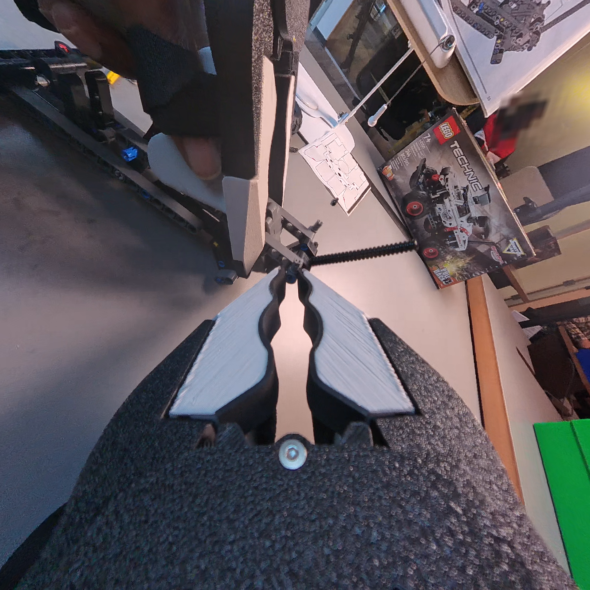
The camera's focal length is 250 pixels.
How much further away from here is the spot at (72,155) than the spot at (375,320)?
From the viewpoint, the spot at (72,155) is farther than the spot at (375,320) by approximately 0.048 metres.

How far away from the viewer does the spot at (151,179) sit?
Along the camera's viewing axis, the spot at (151,179) is 0.151 metres out.

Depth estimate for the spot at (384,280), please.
Measured from the camera, the spot at (384,280) is 0.345 metres away.

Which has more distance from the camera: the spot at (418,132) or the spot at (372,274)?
Of the spot at (372,274) and the spot at (418,132), the camera is farther from the spot at (418,132).

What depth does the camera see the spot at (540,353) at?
Measured from the camera, the spot at (540,353) is 0.668 metres away.

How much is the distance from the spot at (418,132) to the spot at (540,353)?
Going straight from the spot at (418,132) to the spot at (540,353) covers 1.772 metres.

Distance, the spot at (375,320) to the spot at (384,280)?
The Euclidean distance from the spot at (375,320) to the spot at (384,280) measures 0.268 metres.

